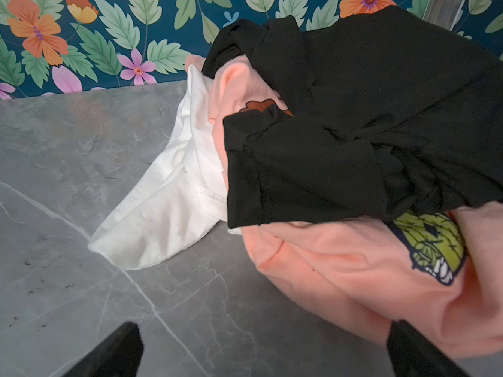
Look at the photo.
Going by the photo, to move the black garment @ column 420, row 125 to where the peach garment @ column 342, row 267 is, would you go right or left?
Left.
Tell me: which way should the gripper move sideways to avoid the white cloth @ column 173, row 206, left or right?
Right.
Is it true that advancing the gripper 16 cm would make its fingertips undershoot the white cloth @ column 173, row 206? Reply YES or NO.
NO.
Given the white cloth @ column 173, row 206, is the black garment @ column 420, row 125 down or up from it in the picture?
Up.
